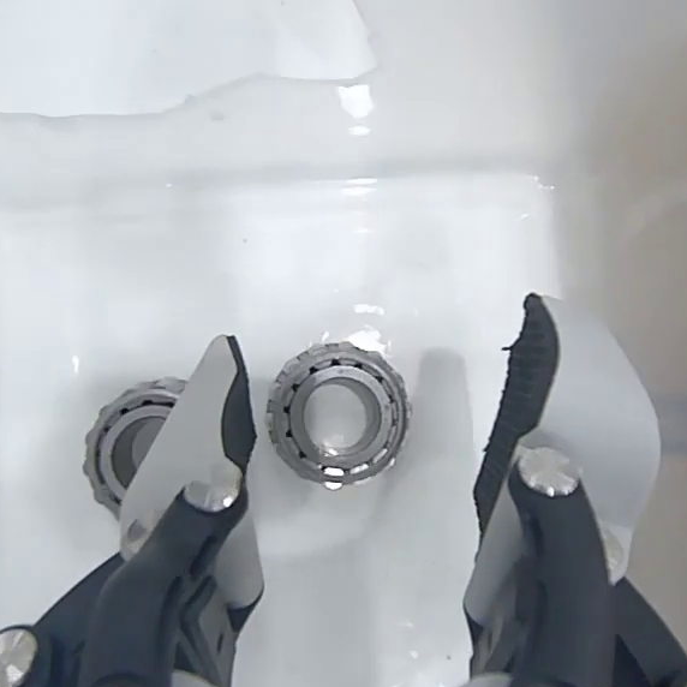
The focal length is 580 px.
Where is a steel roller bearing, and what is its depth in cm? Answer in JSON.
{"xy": [335, 418], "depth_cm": 15.3}
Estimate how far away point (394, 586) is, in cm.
15.8
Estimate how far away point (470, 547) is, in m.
0.16
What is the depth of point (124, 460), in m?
0.14
